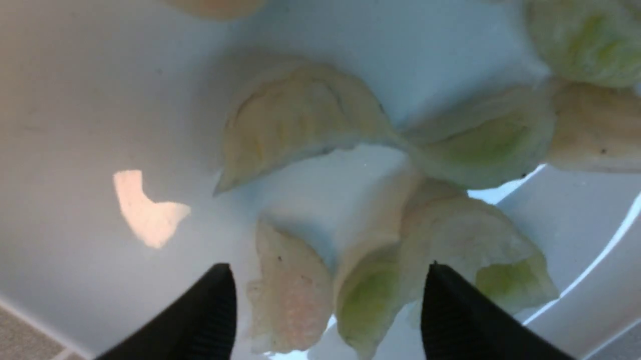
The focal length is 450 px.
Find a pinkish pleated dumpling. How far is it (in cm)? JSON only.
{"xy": [290, 300], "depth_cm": 14.0}
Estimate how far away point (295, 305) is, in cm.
14.0
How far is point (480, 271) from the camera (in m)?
0.138
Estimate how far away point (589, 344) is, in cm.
18.0
